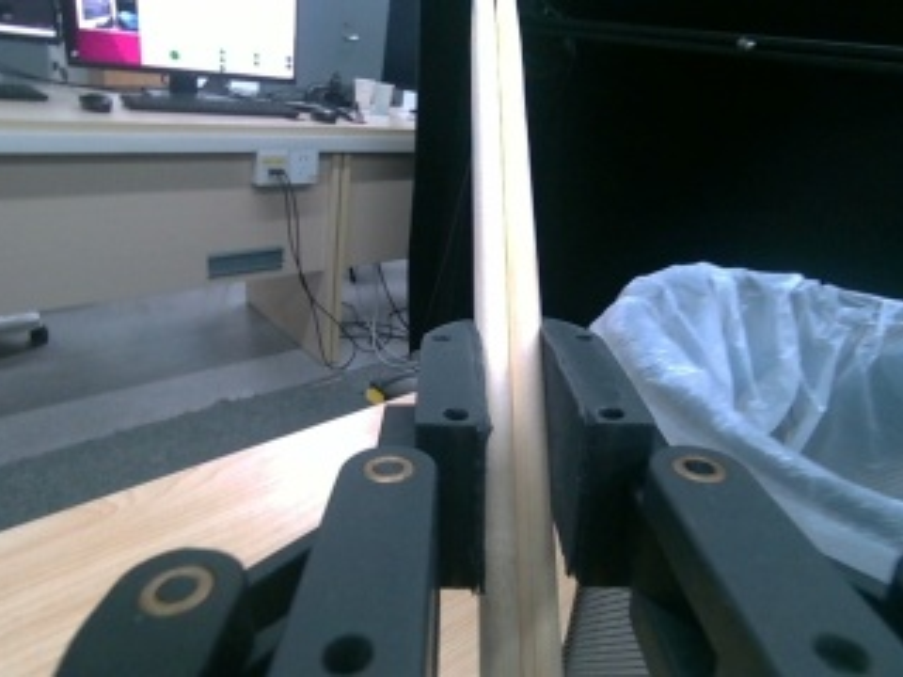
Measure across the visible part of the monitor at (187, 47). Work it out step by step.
Actual size ≈ 58.8 cm
Edge pixels: (66, 47), (294, 47)
Apparent size = 294 - 66 = 228 px
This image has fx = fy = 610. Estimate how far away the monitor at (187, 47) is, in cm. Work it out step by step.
Depth = focal length × actual size / apparent size = 610 × 58.8 / 228 = 157.3 cm
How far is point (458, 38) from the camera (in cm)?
139.3
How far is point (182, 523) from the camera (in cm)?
48.9
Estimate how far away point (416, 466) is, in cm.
7.2
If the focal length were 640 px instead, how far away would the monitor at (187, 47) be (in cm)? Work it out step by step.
Depth = focal length × actual size / apparent size = 640 × 58.8 / 228 = 165.1 cm
